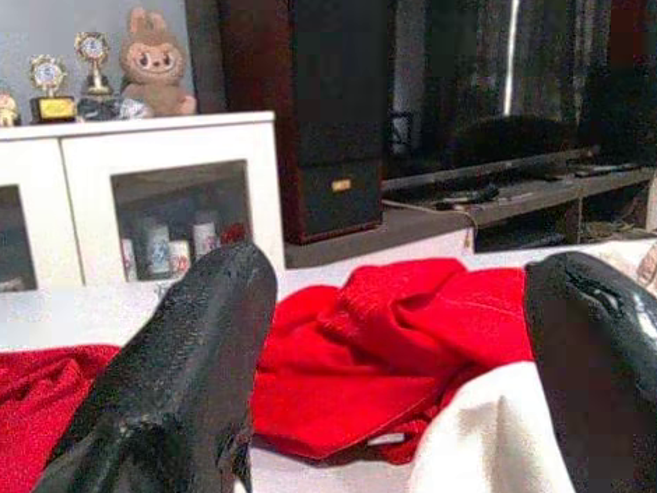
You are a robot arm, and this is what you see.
Looking at this photo, what's the depth of the spot at x=371, y=377? In mm, please.
316mm from the camera.
Looking at this photo, what's the depth of the spot at x=399, y=457? In mm, please.
299mm from the camera.
Looking at this photo, what's the depth of the spot at x=195, y=328? In mm, please.
72mm from the camera.
